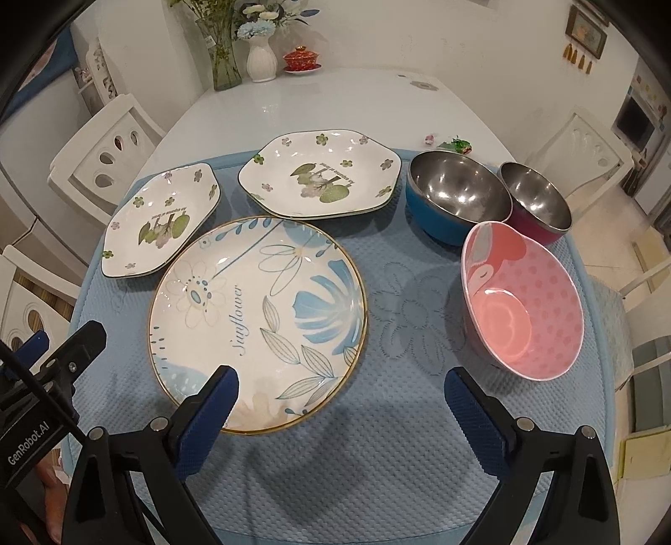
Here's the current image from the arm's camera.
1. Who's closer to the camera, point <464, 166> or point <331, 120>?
point <464, 166>
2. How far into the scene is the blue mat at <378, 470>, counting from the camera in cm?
17.2
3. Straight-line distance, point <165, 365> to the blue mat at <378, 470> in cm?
19.7
